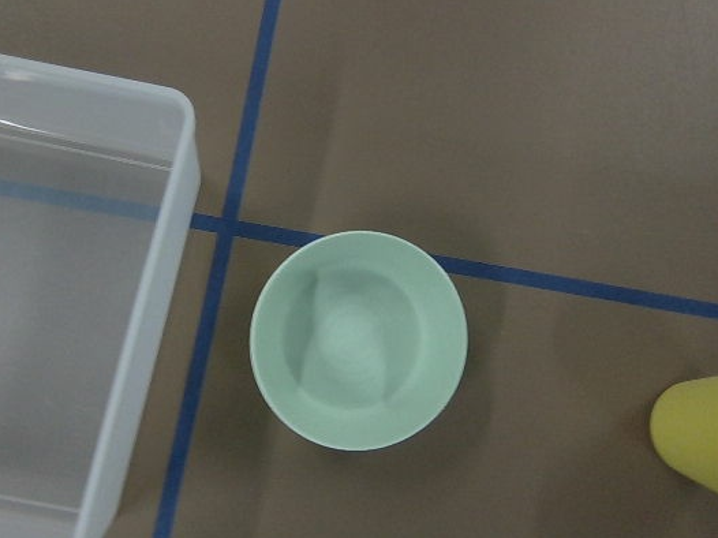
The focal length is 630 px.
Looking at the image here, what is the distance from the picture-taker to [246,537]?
0.371 meters

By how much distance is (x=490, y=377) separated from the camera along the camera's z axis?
398 millimetres

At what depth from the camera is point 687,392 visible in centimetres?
38.1

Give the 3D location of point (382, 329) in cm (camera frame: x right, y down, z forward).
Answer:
(1.5, 3.7, 39.2)

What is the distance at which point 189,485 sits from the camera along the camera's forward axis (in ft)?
1.216

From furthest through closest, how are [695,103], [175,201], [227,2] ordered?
1. [695,103]
2. [227,2]
3. [175,201]

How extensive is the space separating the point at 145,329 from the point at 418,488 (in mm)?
189

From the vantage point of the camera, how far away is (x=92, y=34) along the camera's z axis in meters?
0.390

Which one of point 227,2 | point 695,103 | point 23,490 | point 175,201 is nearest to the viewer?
point 175,201

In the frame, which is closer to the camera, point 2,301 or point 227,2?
point 2,301

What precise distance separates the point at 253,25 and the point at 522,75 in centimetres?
17.8

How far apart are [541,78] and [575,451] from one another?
239 millimetres

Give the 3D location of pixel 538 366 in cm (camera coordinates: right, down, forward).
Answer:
(11.2, 6.1, 40.1)

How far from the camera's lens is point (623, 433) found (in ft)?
1.321

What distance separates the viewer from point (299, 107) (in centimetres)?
40.1

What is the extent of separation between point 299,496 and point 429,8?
319mm

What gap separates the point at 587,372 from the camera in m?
0.404

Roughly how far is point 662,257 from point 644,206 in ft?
0.113

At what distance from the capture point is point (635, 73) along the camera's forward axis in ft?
1.403

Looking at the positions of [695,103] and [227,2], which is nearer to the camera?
[227,2]

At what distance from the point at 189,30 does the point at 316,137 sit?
106mm

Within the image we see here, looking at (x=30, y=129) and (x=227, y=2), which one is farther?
(x=227, y=2)

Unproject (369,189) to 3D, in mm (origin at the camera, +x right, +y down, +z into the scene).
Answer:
(6, -51, 401)
